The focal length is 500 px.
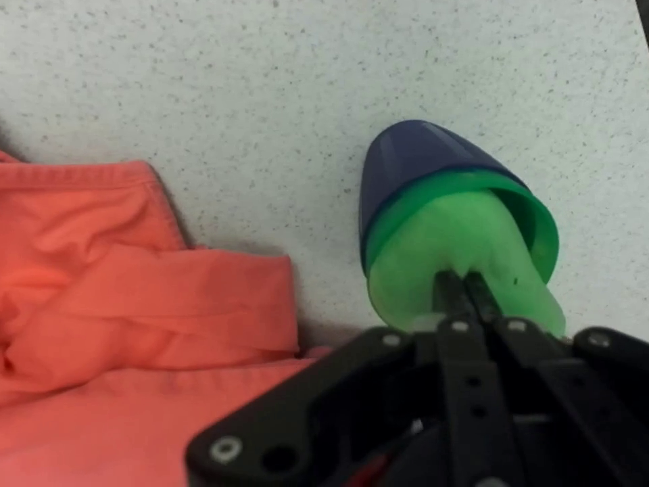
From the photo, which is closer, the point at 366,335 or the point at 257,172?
the point at 366,335

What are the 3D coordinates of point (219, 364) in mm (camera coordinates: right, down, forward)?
(-52, 61, 254)

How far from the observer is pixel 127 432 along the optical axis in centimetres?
23.4

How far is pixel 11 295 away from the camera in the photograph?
255 millimetres

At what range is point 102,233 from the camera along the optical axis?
0.246m

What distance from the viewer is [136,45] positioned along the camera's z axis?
228 millimetres

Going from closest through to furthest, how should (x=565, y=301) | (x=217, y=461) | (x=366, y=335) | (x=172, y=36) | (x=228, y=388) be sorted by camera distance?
(x=217, y=461)
(x=366, y=335)
(x=172, y=36)
(x=228, y=388)
(x=565, y=301)

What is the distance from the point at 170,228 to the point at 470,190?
155 mm

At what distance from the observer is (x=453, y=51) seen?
0.240m

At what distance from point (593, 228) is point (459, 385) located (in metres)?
0.263

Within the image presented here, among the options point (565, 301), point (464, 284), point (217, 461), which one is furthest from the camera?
point (565, 301)

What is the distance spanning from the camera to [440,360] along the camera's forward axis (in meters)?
0.106

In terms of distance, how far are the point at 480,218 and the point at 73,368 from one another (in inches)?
7.58

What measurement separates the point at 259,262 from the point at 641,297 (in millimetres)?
282

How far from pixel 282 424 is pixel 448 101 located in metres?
0.207

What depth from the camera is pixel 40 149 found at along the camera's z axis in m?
0.250

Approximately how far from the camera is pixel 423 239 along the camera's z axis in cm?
16.8

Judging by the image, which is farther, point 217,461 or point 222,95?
point 222,95

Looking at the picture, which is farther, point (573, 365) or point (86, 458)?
point (86, 458)

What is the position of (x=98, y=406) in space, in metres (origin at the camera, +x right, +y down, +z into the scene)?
(-0.100, 0.073, 0.230)

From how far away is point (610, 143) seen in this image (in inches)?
10.86

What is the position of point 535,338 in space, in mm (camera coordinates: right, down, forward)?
(52, 24, 119)

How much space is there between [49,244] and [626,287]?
361mm
